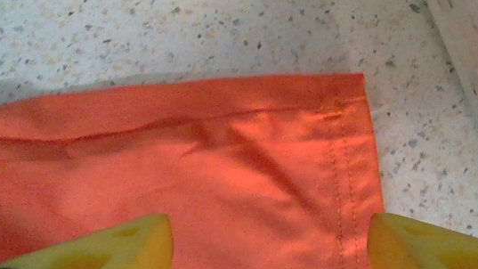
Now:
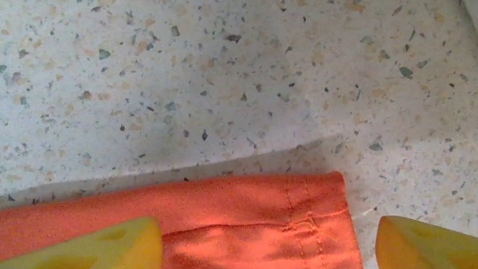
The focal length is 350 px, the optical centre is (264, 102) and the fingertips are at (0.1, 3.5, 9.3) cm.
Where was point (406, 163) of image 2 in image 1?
[414, 79]
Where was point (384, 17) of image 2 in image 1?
out of view
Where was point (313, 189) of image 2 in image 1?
[340, 81]
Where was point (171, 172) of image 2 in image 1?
[231, 72]
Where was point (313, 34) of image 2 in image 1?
out of view
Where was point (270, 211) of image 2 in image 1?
[305, 98]
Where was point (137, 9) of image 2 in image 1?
out of view
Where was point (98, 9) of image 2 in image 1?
out of view
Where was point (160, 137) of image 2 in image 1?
[226, 44]
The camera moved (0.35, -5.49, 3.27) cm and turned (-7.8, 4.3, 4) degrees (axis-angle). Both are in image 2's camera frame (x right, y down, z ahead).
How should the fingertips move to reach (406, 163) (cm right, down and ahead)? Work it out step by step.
In image 1: (414, 79)
Lens distortion: small
With the camera's turn undone = (414, 79) rotated by (7.8, -4.3, -4) degrees = (383, 22)
Parallax in y = 22 - 163 = -141 px
Pixels from centre = 22 - 102 = -80 px
Depth = (focal length * move down - pixels from centre * move ahead) / parallax = (350 * (-5.49) - (-80) * 3.27) / (-141) = (-1921.5 - (-261.6)) / (-141) = -1659.9 / (-141) = 11.8 cm
Right of the camera = (x - centre x) * depth / focal length = (406 - 264) * 11.8 / 350 = 4.8 cm
Down from the camera = (y - centre y) * depth / focal length = (163 - 102) * 11.8 / 350 = 2.1 cm
From the fingertips = (right, down, depth) - fingertips = (4.8, 2.1, 11.8) - (0.1, 3.5, 9.3) = (4.7, -1.4, 2.5) cm
Between the fingers? no
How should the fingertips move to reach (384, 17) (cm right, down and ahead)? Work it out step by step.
In image 1: out of view, so can't triangulate
Estimated depth ≈ 11.1 cm
Right of the camera = (x - centre x) * depth / focal length = (384 - 264) * 11.1 / 350 = 3.8 cm
Down from the camera = (y - centre y) * depth / focal length = (17 - 102) * 11.1 / 350 = -2.7 cm
From the fingertips = (right, down, depth) - fingertips = (3.8, -2.7, 11.1) - (0.1, 3.5, 9.3) = (3.7, -6.2, 1.8) cm
Between the fingers? no
